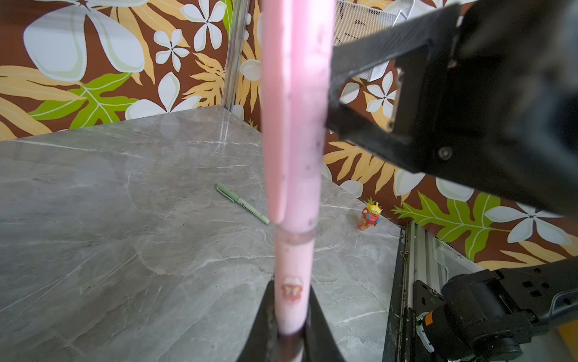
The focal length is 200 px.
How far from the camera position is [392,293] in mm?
397

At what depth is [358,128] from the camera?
0.08 metres

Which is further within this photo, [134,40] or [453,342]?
[134,40]

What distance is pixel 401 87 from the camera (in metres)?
0.10

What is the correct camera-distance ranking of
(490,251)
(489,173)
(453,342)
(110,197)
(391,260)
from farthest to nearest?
(490,251) → (391,260) → (110,197) → (453,342) → (489,173)

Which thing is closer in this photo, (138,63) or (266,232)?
(266,232)

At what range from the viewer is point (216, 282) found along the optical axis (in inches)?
12.09

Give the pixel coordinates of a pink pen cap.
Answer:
(294, 125)

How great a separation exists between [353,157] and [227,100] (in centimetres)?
49.3

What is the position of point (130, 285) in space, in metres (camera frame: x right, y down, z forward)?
(-0.209, 0.132, 0.269)

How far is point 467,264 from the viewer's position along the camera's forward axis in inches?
20.88

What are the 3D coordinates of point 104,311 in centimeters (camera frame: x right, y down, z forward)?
(-22.0, 14.8, 24.3)

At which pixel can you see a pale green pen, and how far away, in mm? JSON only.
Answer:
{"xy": [242, 203], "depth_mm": 425}

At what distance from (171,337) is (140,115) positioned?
0.52 meters

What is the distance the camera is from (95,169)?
37.8cm

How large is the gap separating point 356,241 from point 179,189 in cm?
39.8

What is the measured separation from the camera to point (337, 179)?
670mm

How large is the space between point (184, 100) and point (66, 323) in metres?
0.55

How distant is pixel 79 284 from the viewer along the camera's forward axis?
25.3 centimetres
